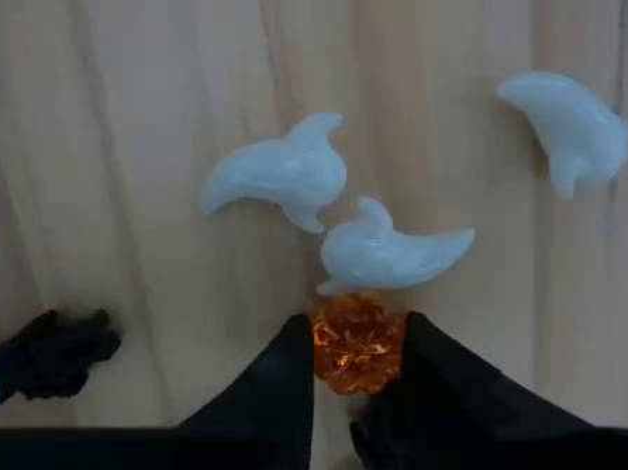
| finger-to-white ghost located at 285,170 gap | 0.042 m |
| tool tip to the Halloween decoration located at 38,365 | 0.069 m |
